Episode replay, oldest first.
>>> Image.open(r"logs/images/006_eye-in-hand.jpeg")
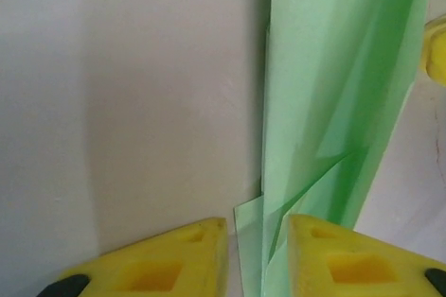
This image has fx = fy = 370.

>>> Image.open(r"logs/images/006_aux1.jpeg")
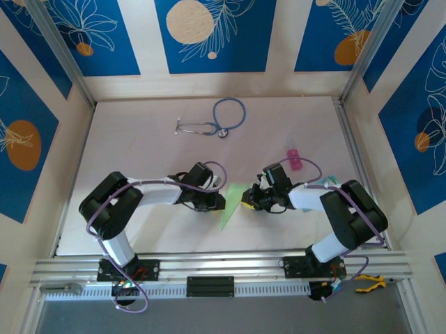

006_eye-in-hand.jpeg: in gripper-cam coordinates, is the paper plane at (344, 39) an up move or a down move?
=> Up, toward the paper plane at (344, 39).
